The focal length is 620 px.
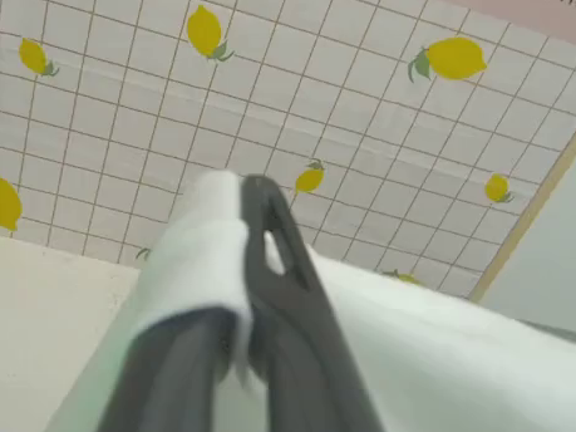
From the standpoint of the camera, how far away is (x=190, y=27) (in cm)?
66.4

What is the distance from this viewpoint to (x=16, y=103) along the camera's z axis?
0.697 metres

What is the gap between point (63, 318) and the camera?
75.1cm

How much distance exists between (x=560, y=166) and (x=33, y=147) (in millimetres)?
661

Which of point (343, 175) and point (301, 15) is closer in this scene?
point (301, 15)

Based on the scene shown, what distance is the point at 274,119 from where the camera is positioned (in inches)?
29.19

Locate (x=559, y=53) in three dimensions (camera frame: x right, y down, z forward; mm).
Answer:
(308, -187, 726)

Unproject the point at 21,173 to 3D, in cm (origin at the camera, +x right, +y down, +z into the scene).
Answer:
(-33.9, -5.3, 75.3)

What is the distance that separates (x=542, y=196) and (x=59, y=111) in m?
0.621

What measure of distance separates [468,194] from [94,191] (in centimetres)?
48.2

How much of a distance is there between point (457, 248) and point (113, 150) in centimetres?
47.8

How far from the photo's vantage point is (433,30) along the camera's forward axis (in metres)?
0.696

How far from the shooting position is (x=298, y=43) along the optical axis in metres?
0.689

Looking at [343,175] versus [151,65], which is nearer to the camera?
[151,65]

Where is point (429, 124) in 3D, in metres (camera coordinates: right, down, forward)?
(0.170, -0.112, 0.764)

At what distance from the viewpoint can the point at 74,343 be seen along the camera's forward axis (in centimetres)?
72.8

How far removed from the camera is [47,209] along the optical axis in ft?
2.586

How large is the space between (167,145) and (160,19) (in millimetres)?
159

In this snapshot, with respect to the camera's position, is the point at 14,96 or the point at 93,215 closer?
the point at 14,96

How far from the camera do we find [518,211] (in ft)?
2.785

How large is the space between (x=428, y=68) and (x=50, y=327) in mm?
543
